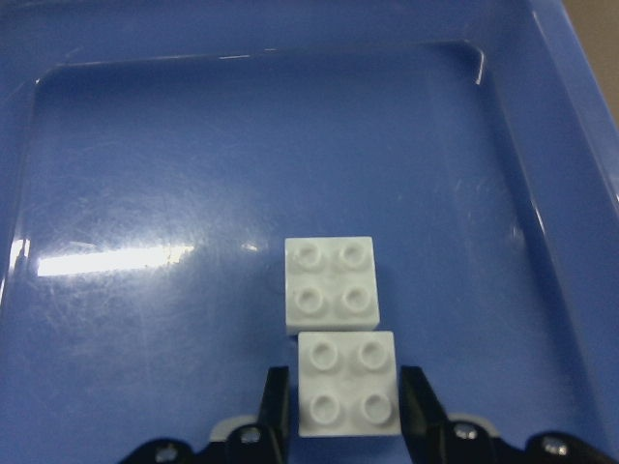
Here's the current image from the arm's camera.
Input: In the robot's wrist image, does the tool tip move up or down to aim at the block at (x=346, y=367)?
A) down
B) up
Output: B) up
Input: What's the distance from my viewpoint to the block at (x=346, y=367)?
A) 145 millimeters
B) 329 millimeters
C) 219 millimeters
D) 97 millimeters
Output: A) 145 millimeters
